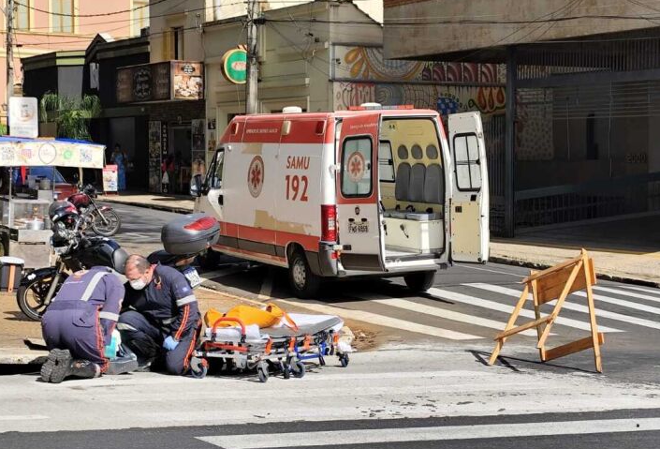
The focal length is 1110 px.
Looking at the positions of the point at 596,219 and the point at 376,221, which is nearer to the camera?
the point at 376,221

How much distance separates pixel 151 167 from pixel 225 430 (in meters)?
39.7

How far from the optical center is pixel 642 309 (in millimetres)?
16007

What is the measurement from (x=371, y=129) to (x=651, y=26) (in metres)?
9.27

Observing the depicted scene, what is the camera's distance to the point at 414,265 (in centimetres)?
1631

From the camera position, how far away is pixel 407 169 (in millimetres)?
17848

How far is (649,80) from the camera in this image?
23.8 m

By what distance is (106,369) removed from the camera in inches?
400

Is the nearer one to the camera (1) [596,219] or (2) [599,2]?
(2) [599,2]

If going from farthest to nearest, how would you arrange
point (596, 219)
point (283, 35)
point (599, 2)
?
point (283, 35)
point (596, 219)
point (599, 2)

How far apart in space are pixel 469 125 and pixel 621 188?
1482cm

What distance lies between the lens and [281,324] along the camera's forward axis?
10628 mm

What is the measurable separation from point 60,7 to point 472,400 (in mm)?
59688

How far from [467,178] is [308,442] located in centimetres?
989

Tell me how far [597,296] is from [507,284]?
67.8 inches

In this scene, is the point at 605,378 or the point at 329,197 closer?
the point at 605,378

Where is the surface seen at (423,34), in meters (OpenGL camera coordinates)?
(2.44, 4.95, -28.89)

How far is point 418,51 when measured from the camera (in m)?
29.3

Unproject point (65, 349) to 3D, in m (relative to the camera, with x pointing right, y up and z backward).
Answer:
(-2.39, -1.12, -9.99)

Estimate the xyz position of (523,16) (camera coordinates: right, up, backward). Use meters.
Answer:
(4.48, 4.80, -25.63)

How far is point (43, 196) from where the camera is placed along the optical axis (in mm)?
19661

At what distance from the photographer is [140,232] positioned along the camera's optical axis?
88.6 ft

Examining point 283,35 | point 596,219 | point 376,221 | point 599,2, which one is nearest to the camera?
point 376,221
